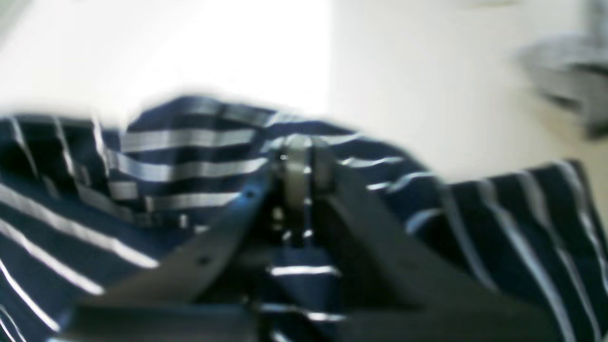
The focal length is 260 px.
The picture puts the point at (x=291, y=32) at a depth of 10.7 in.
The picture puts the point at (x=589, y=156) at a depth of 6.9 in.
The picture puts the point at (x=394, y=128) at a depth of 8.2 in.
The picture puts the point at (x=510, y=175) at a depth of 6.9 in.
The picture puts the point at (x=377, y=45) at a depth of 9.6 in.
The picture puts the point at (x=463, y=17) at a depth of 9.3 in.
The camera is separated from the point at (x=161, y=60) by 11.6 in.
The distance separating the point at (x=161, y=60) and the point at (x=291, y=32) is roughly 6.0 in.
